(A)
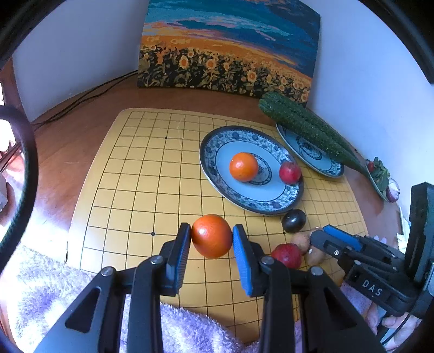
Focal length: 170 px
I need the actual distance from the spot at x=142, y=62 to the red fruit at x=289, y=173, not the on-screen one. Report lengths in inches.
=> roughly 14.3 inches
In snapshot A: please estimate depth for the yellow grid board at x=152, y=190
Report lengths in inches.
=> roughly 6.6 inches
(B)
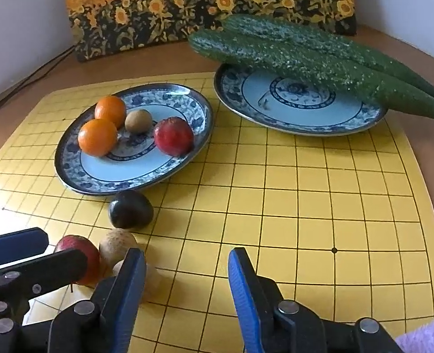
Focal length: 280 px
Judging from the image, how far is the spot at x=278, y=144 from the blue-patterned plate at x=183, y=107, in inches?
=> roughly 3.8 inches
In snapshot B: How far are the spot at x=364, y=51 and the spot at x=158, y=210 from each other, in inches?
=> roughly 9.1 inches
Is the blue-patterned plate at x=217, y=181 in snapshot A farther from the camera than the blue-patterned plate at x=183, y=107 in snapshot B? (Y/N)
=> N
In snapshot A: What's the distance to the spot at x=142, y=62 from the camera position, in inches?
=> roughly 10.6 inches
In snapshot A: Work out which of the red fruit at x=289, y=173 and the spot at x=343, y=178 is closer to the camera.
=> the red fruit at x=289, y=173
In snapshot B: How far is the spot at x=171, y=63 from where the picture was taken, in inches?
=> roughly 13.7 inches
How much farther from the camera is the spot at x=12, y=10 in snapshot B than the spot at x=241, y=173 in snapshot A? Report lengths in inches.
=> 7.1 inches
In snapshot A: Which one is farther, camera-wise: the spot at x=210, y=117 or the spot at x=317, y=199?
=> the spot at x=210, y=117
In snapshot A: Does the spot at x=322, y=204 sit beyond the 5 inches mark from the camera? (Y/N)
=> Y
